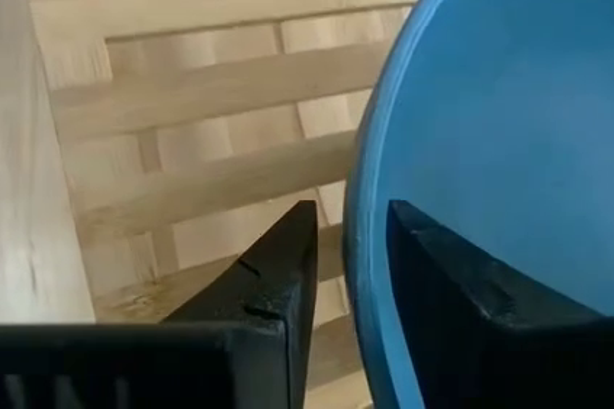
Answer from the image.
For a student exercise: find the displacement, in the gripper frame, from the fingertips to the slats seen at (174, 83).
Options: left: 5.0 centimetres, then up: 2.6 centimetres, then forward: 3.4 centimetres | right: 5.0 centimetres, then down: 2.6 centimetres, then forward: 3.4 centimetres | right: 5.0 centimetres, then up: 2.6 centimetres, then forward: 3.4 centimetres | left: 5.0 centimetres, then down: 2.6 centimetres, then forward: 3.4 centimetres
left: 5.0 centimetres, then up: 2.6 centimetres, then forward: 3.4 centimetres
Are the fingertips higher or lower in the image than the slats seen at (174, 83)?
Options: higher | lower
lower
